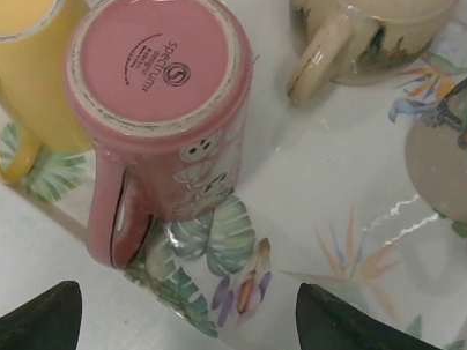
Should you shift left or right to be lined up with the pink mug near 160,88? left
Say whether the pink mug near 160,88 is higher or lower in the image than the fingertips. higher
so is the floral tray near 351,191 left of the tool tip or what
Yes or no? no
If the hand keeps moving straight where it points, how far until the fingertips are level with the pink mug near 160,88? 9.2 cm
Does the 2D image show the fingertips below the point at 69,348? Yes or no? no
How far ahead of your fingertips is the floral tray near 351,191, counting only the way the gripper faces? 13.4 cm
